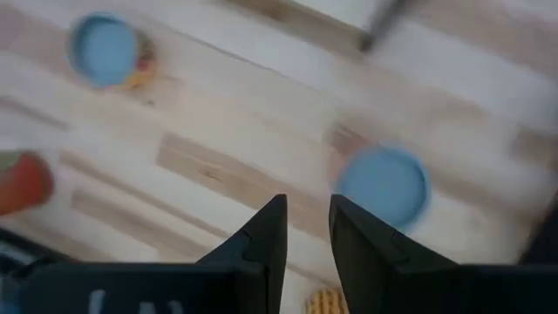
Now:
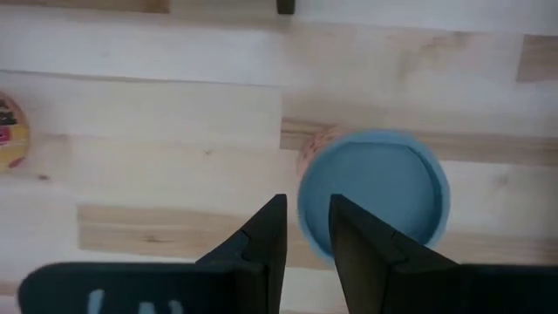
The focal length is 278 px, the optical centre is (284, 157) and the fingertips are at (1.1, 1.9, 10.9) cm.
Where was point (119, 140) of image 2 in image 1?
[212, 95]
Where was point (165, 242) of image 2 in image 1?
[216, 179]
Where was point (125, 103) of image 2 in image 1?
[227, 71]
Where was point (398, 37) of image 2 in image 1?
[431, 94]
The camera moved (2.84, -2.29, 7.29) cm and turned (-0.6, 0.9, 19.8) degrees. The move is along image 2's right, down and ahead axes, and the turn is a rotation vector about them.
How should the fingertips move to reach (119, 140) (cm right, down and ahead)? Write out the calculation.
In image 1: (212, 95)
Lens distortion: small
With the camera's turn undone = (212, 95) rotated by (0.6, -0.9, -19.8) degrees = (190, 121)
Shift in x = 190 − 119 = 71 px
Pixels from centre = 190 − 284 = -94 px
Depth = (focal length × move right − pixels from centre × move ahead) ÷ shift = (278 × 2.84 − (-94) × 7.29) ÷ 71 = (789.52 − (-685.26)) ÷ 71 = 1474.78 ÷ 71 = 20.8 cm
Right of the camera ≈ -12.5 cm
Down from the camera ≈ -1.3 cm
Offset = (right, down, depth) − fingertips = (-12.5, -1.3, 20.8) − (1.1, 1.9, 10.9) = (-13.6, -3.2, 9.9) cm
Between the fingers? no
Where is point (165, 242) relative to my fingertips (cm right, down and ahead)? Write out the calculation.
In image 1: (216, 179)
Lens distortion: small
With the camera's turn undone = (216, 179) rotated by (0.6, -0.9, -19.8) degrees = (223, 199)
Shift in x = 223 − 165 = 58 px
Pixels from centre = 223 − 284 = -61 px
Depth = (focal length × move right − pixels from centre × move ahead) ÷ shift = (278 × 2.84 − (-61) × 7.29) ÷ 58 = (789.52 − (-444.69)) ÷ 58 = 1234.21 ÷ 58 = 21.3 cm
Right of the camera = (x − centre x) × depth ÷ focal length = (165 − 284) × 21.3 ÷ 278 = -9.1 cm
Down from the camera = (y − centre y) × depth ÷ focal length = (242 − 157) × 21.3 ÷ 278 = 6.5 cm
Offset = (right, down, depth) − fingertips = (-9.1, 6.5, 21.3) − (1.1, 1.9, 10.9) = (-10.2, 4.6, 10.4) cm
Between the fingers? no
